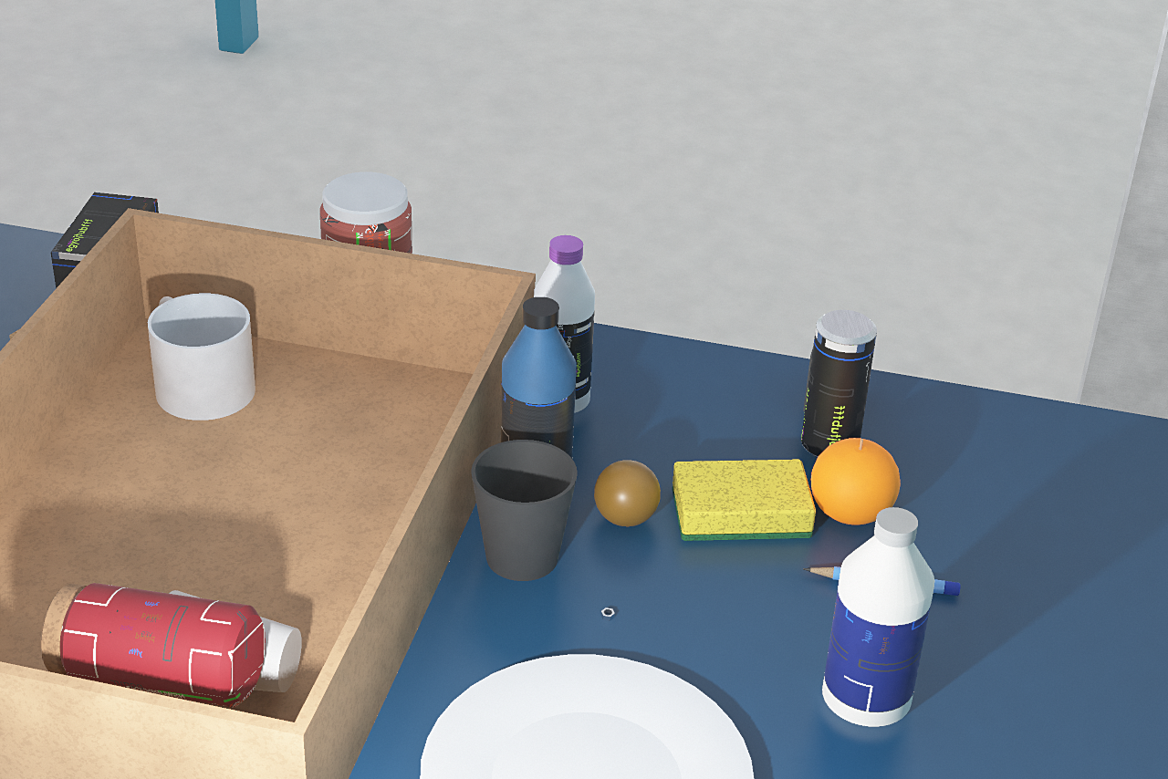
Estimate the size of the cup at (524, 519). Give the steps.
Real size ≈ 11.6 cm
Opposite edges: (524, 440), (524, 580)
Size in pixels = 580 - 440 = 140 px
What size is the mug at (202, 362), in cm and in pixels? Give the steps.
Real size ≈ 12.1 cm
Opposite edges: (196, 293), (207, 419)
Size in pixels = √((207 - 196)² + (419 - 293)²) = 126 px
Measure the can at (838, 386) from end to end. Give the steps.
Real size ≈ 12.3 cm
Opposite edges: (830, 444), (849, 310)
Size in pixels = √((849 - 830)² + (444 - 310)²) = 135 px
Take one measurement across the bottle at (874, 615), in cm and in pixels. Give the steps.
Real size ≈ 6.8 cm
Opposite edges: (835, 609), (927, 624)
Size in pixels = √((927 - 835)² + (624 - 609)²) = 93 px
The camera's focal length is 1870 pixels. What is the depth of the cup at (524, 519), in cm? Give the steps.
Distance from the camera = focal length · real size / size in pixels = 1870 · 11.6 / 140 = 154.9 cm
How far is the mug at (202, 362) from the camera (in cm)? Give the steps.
Distance from the camera = focal length · real size / size in pixels = 1870 · 12.1 / 126 = 179.6 cm
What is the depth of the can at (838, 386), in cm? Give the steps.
Distance from the camera = focal length · real size / size in pixels = 1870 · 12.3 / 135 = 170.4 cm
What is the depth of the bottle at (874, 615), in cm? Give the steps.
Distance from the camera = focal length · real size / size in pixels = 1870 · 6.8 / 93 = 136.7 cm
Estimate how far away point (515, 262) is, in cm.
313.2
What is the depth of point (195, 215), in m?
3.217
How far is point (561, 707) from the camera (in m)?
1.415
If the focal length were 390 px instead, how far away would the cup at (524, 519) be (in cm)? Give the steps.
Distance from the camera = focal length · real size / size in pixels = 390 · 11.6 / 140 = 32.3 cm
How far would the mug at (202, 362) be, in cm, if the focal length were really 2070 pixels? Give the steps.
Distance from the camera = focal length · real size / size in pixels = 2070 · 12.1 / 126 = 198.8 cm
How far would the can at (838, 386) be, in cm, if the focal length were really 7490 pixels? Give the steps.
Distance from the camera = focal length · real size / size in pixels = 7490 · 12.3 / 135 = 682.4 cm
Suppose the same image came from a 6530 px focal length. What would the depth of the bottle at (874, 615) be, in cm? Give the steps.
Distance from the camera = focal length · real size / size in pixels = 6530 · 6.8 / 93 = 477.5 cm
